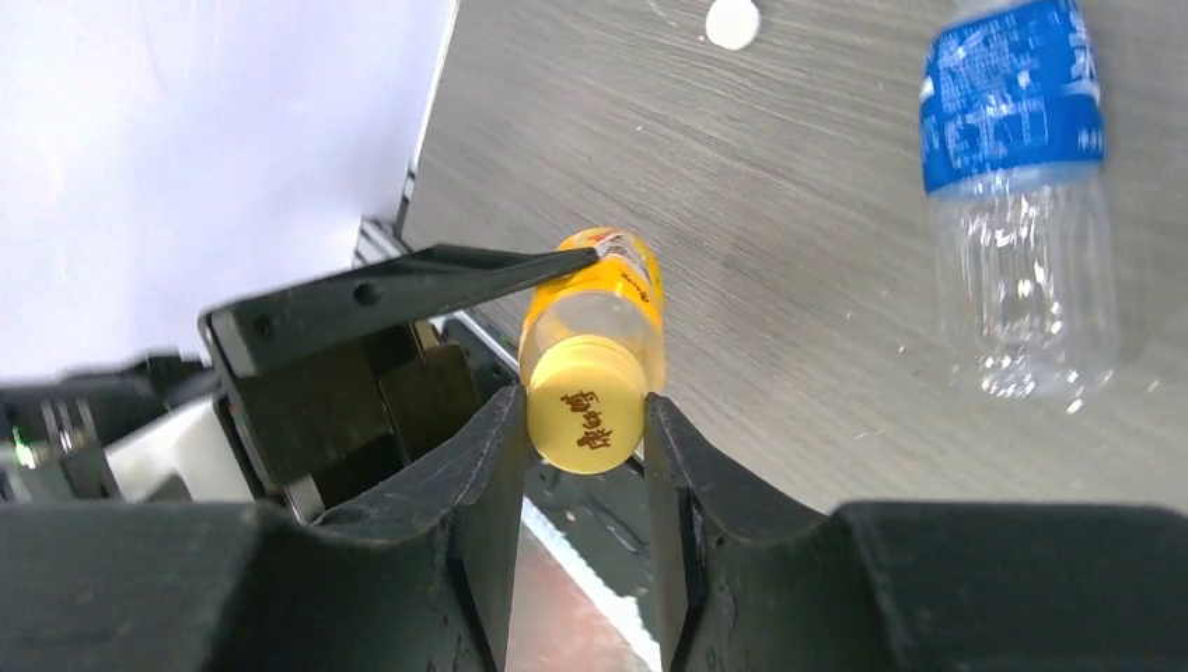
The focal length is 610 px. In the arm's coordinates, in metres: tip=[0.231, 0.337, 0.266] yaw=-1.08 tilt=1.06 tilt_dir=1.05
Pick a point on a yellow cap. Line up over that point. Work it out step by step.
Yellow cap: at (587, 385)
Spot straight below the gripper: (584, 406)
Offset right in the image: about 0.006 m
Offset up in the image: about 0.007 m
Image right, in the arm's axes = (cos(yaw), sin(yaw)) = (cos(-1.08), sin(-1.08)) = (0.471, -0.882)
Image up, in the arm's axes = (-sin(yaw), cos(yaw)) = (0.882, 0.471)
Move = offset right * image right + offset up * image up = 0.006 * (0.471, -0.882) + 0.007 * (0.882, 0.471) = (0.009, -0.002) m
New position = tip + move = (0.231, 0.337) + (0.009, -0.002) = (0.240, 0.335) m
Distance to move = sqrt(0.009^2 + (-0.002)^2) = 0.009 m
Already lined up (within 0.02 m)? 0.009 < 0.02, so yes
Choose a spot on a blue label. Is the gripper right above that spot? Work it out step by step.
Blue label: at (1012, 90)
Spot straight below the gripper: (584, 406)
Offset right in the image: about 0.055 m
Offset up in the image: about 0.116 m
Image right, in the arm's axes = (cos(yaw), sin(yaw)) = (cos(-1.08), sin(-1.08)) = (0.471, -0.882)
Image up, in the arm's axes = (-sin(yaw), cos(yaw)) = (0.882, 0.471)
Move = offset right * image right + offset up * image up = 0.055 * (0.471, -0.882) + 0.116 * (0.882, 0.471) = (0.128, 0.006) m
New position = tip + move = (0.231, 0.337) + (0.128, 0.006) = (0.359, 0.343) m
Distance to move = sqrt(0.128^2 + 0.006^2) = 0.128 m
Lined up (within 0.02 m)? 0.128 >= 0.02, so no
